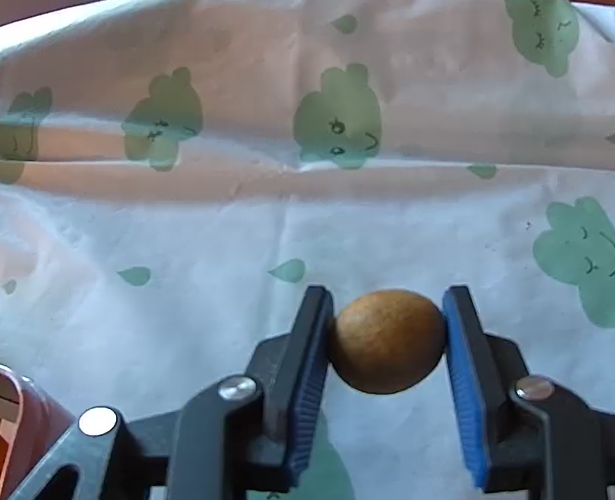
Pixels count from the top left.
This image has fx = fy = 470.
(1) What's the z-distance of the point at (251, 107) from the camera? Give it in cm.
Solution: ~23 centimeters
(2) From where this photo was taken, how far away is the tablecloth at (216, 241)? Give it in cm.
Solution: ~19 centimeters
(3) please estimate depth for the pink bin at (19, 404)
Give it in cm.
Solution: ~10 centimeters
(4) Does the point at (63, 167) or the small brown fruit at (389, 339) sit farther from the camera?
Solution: the point at (63, 167)
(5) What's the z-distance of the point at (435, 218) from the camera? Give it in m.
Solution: ~0.19 meters
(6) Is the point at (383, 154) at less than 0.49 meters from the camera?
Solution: yes
